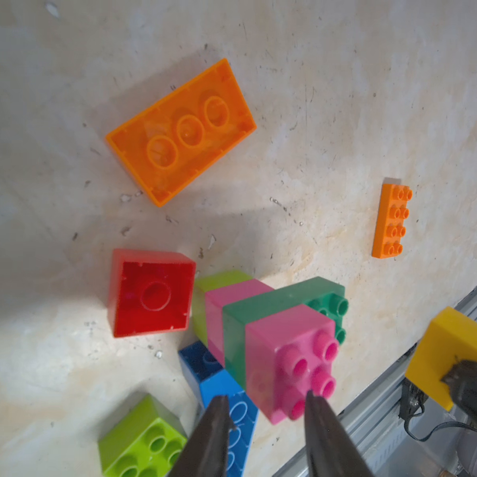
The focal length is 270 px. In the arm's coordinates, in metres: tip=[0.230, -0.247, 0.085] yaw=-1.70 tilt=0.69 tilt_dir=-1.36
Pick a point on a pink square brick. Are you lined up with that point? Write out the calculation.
Pink square brick: at (293, 346)
Where the gripper would land, going straight down: (261, 404)
Error right in the picture ≈ 0.009 m
Error up in the picture ≈ 0.020 m
Picture right, in the arm's axes = (cos(yaw), sin(yaw)) = (cos(-1.70), sin(-1.70)) = (-0.129, -0.992)
Picture up, in the arm's axes = (-sin(yaw), cos(yaw)) = (0.992, -0.129)
Move = error right · picture right + error up · picture up = 0.009 · (-0.129, -0.992) + 0.020 · (0.992, -0.129) = (0.019, -0.012) m
New position = tip + move = (0.230, -0.247) + (0.019, -0.012) = (0.249, -0.259) m
Distance to move = √(0.019² + (-0.012)²) = 0.022 m
Lined up (within 0.02 m)? 0.022 ≥ 0.02, so no
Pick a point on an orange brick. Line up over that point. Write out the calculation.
Orange brick: at (184, 133)
Where the gripper would land, going straight down: (261, 404)
Error right in the picture ≈ 0.003 m
Error up in the picture ≈ 0.091 m
Picture right, in the arm's axes = (cos(yaw), sin(yaw)) = (cos(-1.70), sin(-1.70)) = (-0.129, -0.992)
Picture up, in the arm's axes = (-sin(yaw), cos(yaw)) = (0.992, -0.129)
Move = error right · picture right + error up · picture up = 0.003 · (-0.129, -0.992) + 0.091 · (0.992, -0.129) = (0.090, -0.015) m
New position = tip + move = (0.230, -0.247) + (0.090, -0.015) = (0.320, -0.262) m
Distance to move = √(0.090² + (-0.015)²) = 0.091 m
Lined up to begin with (within 0.02 m)? 0.091 ≥ 0.02, so no
